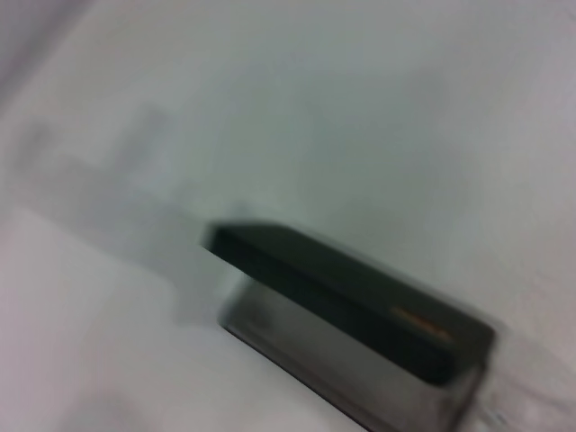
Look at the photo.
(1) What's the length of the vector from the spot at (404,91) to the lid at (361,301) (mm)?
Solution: approx. 185 millimeters
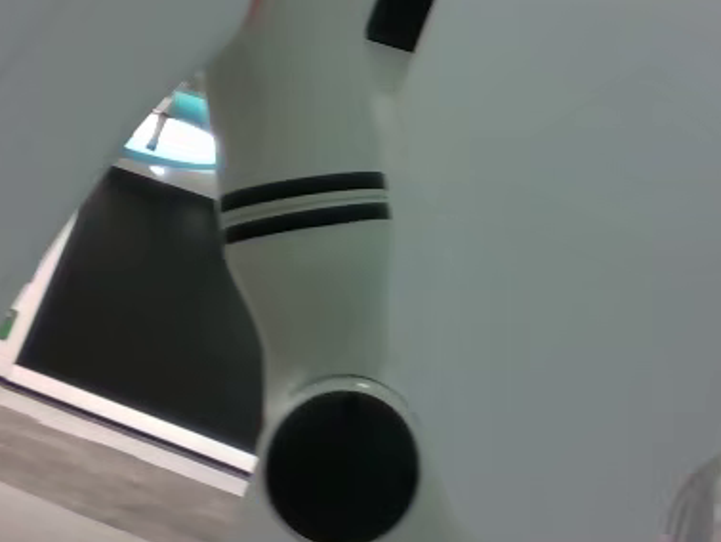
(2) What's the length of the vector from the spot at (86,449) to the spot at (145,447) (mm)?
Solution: approx. 252 millimeters
